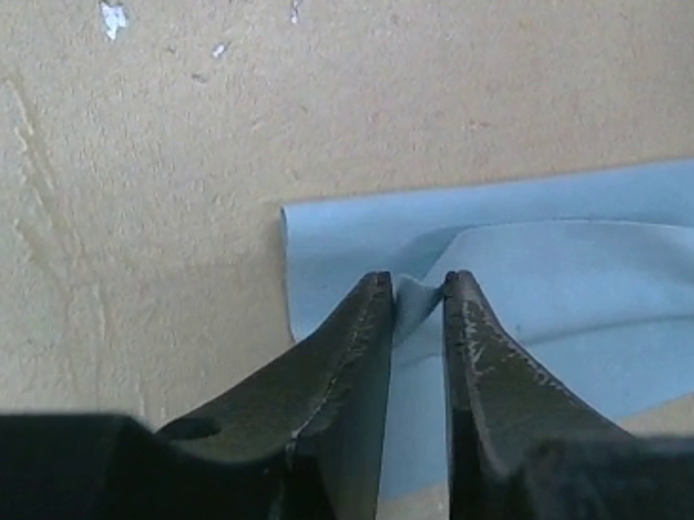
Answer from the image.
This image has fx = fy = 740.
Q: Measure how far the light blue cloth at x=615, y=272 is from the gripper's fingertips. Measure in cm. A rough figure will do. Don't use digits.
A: six centimetres
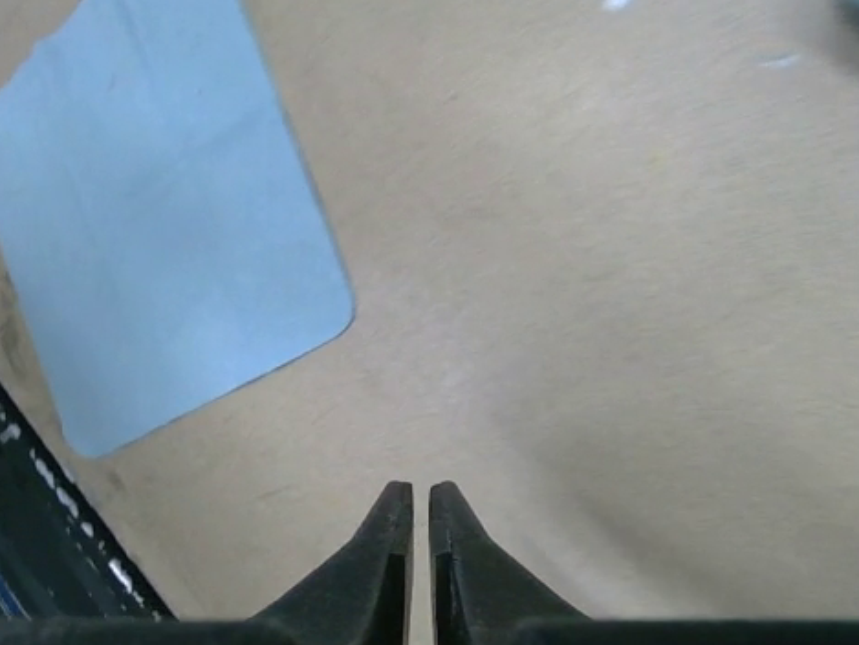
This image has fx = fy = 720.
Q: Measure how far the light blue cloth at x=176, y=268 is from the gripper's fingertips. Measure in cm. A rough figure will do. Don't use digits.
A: thirteen centimetres
